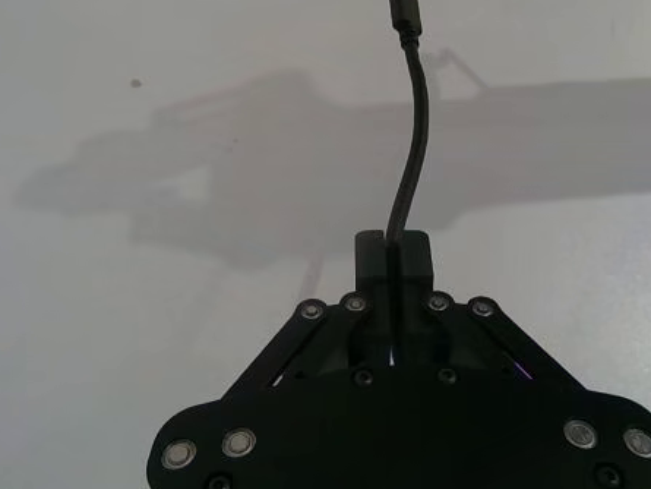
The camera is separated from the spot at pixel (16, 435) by 24 centimetres.
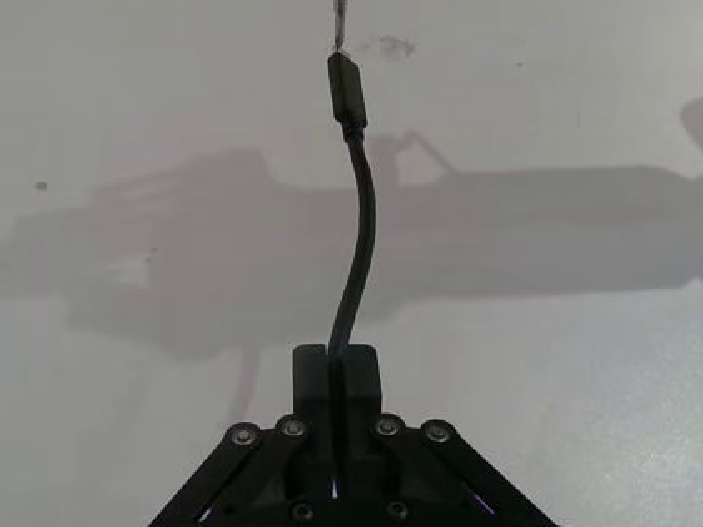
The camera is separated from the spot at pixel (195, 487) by 13 centimetres.
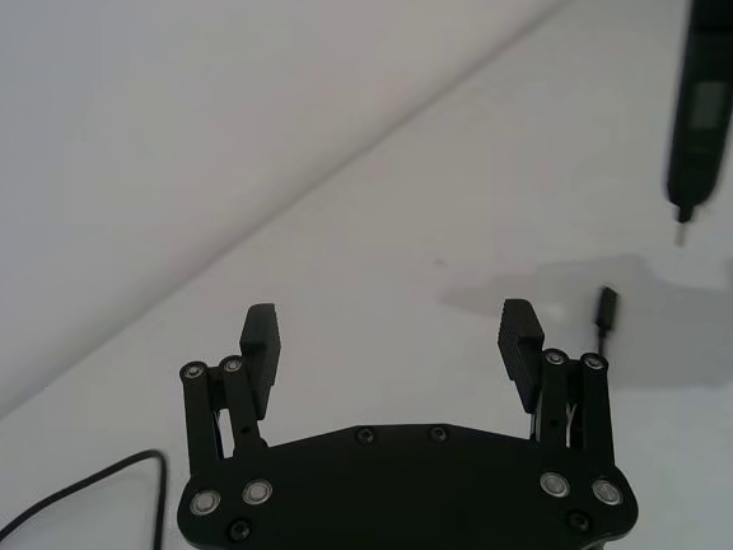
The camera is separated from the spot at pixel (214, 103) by 46 centimetres.
